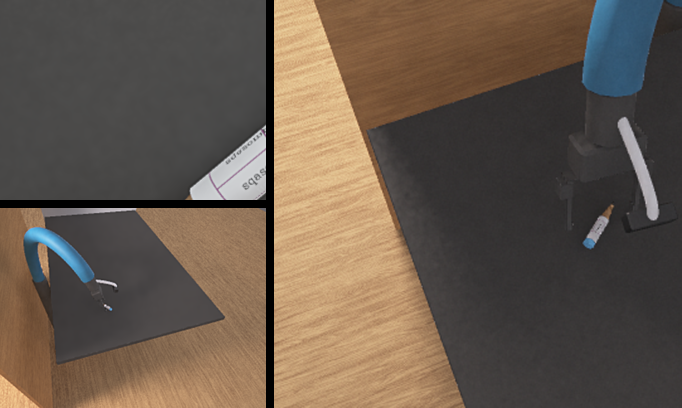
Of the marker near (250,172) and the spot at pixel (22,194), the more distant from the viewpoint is the spot at pixel (22,194).
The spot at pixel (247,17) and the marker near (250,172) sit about 45 mm from each other.
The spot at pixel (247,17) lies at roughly 118 mm from the camera.
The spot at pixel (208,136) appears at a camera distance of 128 mm.
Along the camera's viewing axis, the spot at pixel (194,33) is 121 mm out.
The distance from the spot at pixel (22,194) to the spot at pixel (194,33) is 76 mm.
